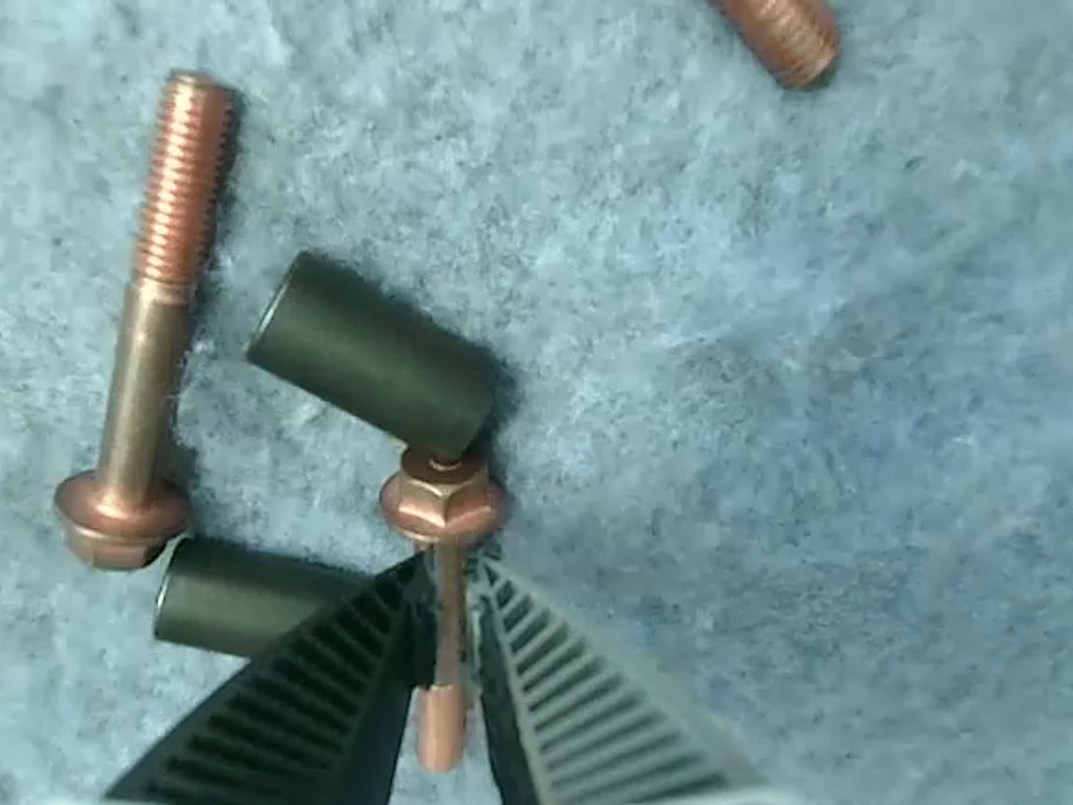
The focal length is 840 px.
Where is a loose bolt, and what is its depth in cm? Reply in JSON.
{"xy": [144, 354], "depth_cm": 12.2}
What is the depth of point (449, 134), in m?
0.117
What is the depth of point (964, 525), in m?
0.146
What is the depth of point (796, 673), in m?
0.164
